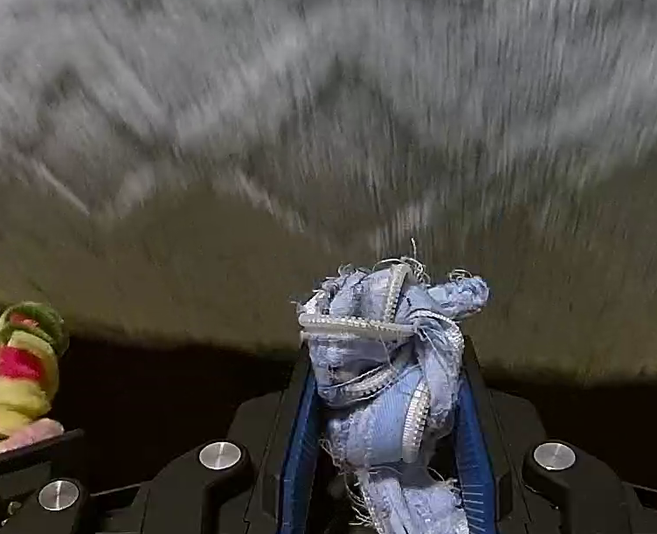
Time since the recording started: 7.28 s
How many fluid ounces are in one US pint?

16 fluid ounces

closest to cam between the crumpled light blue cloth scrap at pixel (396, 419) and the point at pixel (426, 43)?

the crumpled light blue cloth scrap

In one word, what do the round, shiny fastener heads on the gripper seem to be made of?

Metal

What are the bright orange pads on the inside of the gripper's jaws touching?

The pads are blue, not orange, and they are on either side of a knotted, frayed bundle.

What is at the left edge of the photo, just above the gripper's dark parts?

It is a soft-looking yellow-green object with a red patch and a pink part, perhaps a toy.

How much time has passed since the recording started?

7.28 seconds

